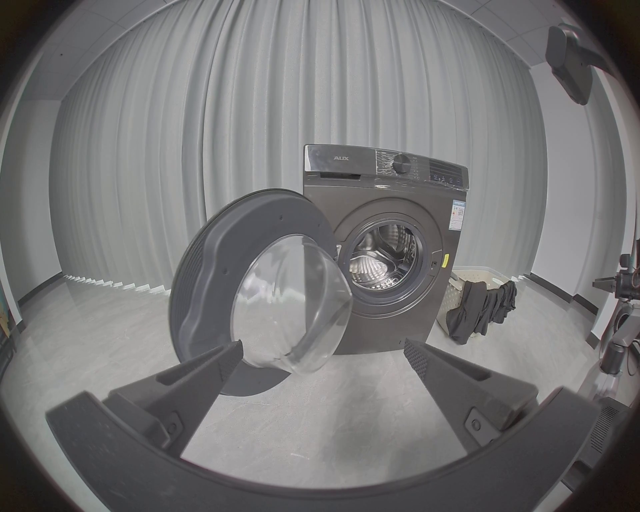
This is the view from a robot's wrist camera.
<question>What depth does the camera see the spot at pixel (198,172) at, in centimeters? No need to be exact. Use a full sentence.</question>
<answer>Measured from the camera, the spot at pixel (198,172) is 85 cm away.</answer>
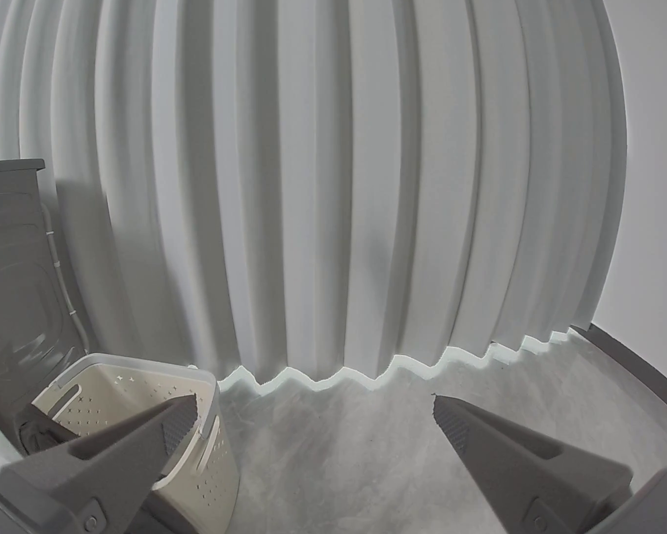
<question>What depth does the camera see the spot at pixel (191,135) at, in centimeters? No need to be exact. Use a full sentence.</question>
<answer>Measured from the camera, the spot at pixel (191,135) is 58 cm away.</answer>
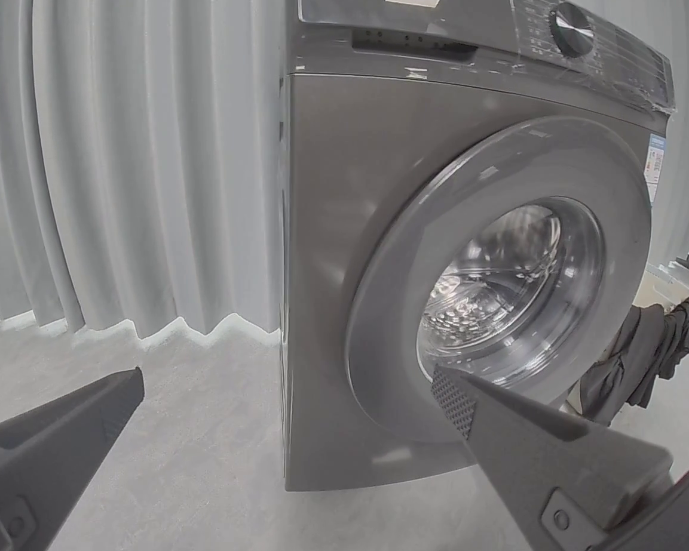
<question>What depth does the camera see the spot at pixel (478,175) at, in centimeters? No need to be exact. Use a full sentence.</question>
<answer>Measured from the camera, the spot at pixel (478,175) is 27 cm away.</answer>
